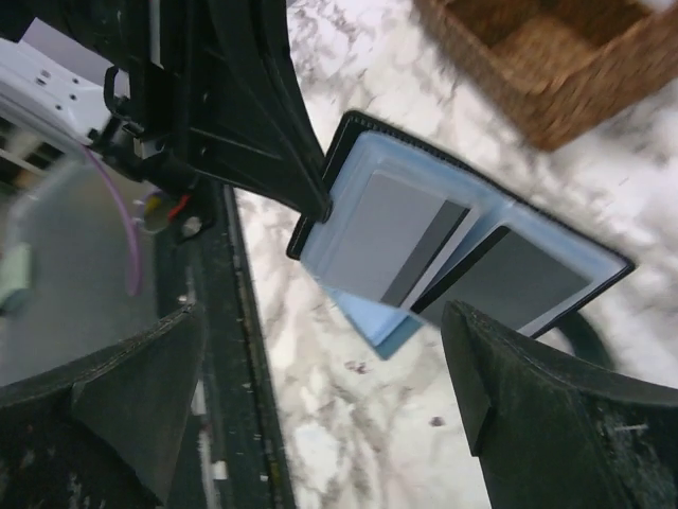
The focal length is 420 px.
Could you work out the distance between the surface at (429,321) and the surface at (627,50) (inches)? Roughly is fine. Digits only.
9

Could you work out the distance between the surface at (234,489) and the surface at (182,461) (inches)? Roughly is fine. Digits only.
3

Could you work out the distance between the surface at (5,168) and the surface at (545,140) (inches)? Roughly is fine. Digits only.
119

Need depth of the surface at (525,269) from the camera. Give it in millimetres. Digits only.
201

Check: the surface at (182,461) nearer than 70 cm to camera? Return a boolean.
true

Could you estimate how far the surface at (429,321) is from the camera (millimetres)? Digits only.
243

